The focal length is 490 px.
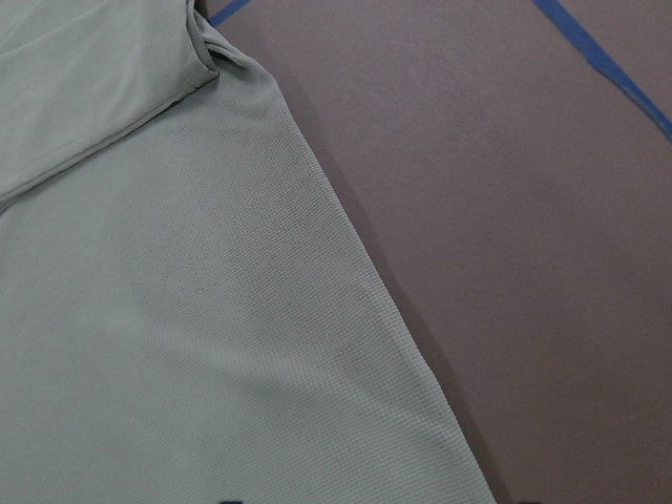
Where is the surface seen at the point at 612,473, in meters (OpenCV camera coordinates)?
(0.119, 0.096, 0.208)

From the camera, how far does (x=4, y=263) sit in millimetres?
362

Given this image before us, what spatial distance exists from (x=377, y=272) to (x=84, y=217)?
0.221m

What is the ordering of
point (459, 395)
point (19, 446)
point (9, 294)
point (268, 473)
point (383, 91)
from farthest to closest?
point (9, 294), point (19, 446), point (383, 91), point (268, 473), point (459, 395)

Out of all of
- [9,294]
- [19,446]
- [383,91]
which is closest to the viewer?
[383,91]

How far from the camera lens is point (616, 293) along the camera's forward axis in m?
0.224

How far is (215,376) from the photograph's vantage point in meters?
0.280

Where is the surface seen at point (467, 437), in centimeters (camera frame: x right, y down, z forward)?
(6.2, 8.9, 23.1)

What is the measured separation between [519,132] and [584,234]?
0.064 meters

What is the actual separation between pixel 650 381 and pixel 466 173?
0.425 ft

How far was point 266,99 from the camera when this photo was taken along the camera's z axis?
31.6cm

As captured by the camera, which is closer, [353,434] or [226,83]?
[353,434]

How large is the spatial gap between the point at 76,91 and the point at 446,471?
376mm

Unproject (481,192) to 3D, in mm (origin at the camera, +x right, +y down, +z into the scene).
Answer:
(76, -31, 256)

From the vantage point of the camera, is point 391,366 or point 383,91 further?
point 383,91

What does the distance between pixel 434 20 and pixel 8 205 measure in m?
0.340

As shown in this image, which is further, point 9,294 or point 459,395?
point 9,294

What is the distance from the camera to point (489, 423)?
0.752 ft

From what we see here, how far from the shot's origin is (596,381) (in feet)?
0.717

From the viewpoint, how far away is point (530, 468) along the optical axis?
21.9 centimetres

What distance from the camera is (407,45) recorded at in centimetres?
29.3

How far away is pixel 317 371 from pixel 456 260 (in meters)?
0.094

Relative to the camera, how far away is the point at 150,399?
11.48 inches
